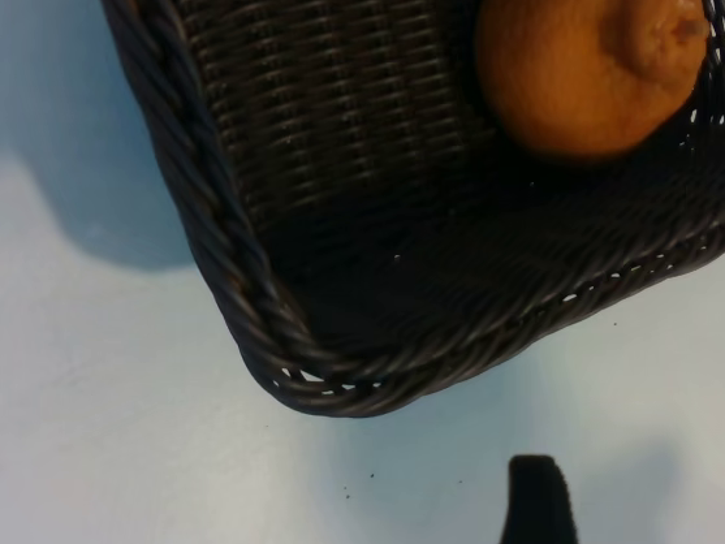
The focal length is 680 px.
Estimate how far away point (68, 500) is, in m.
0.203
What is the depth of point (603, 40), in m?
0.211
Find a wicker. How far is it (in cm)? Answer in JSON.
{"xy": [384, 251], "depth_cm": 23.0}
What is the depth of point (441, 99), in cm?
23.7
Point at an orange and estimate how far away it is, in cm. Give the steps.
Location: (587, 63)
Edges: (478, 69), (699, 69)
Size in pixels = 699 - 478 = 221 px
True size ≈ 7.1 cm
Depth = focal length · true size / size in pixels = 680 · 7.1 / 221 = 21.8 cm
